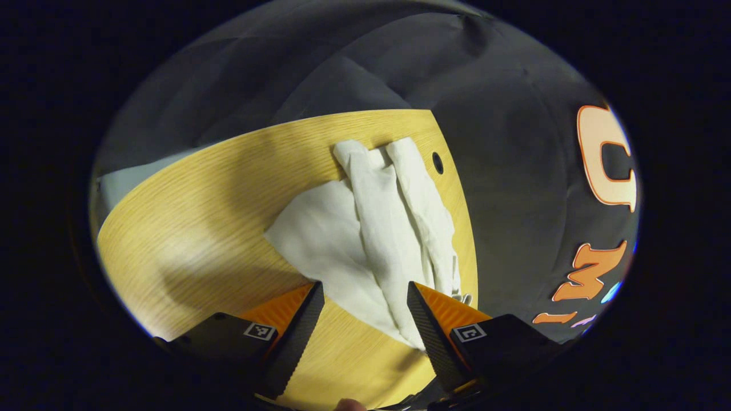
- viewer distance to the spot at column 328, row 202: 14.0 cm.
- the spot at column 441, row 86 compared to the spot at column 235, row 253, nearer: The spot at column 235, row 253.
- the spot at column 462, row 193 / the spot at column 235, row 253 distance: 49.6 cm.
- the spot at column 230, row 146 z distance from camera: 9.5 cm.
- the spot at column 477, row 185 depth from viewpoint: 37.9 cm.
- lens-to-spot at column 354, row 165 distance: 15.4 cm.
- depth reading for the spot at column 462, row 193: 44.0 cm.
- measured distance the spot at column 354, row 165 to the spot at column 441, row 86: 32.0 cm.
